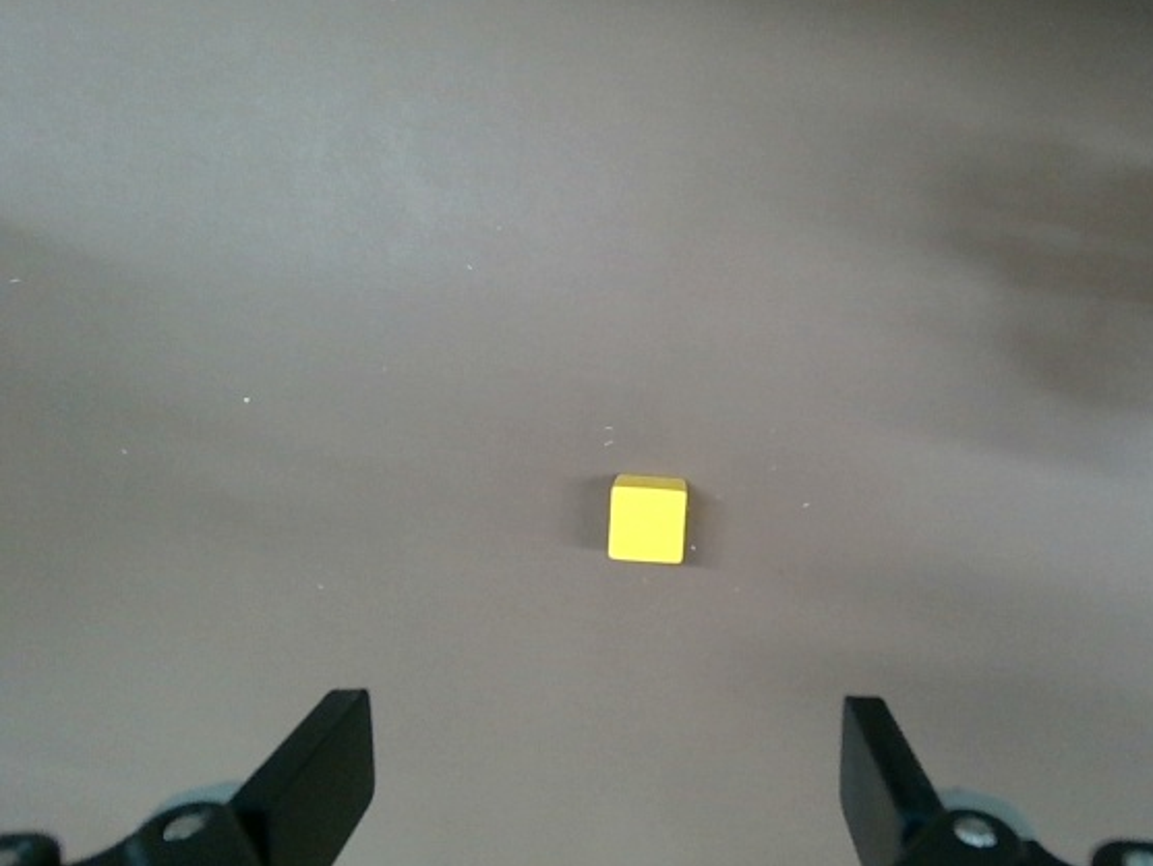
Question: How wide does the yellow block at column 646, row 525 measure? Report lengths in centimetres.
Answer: 4.9cm.

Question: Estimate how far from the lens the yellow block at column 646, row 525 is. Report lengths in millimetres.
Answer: 533mm.

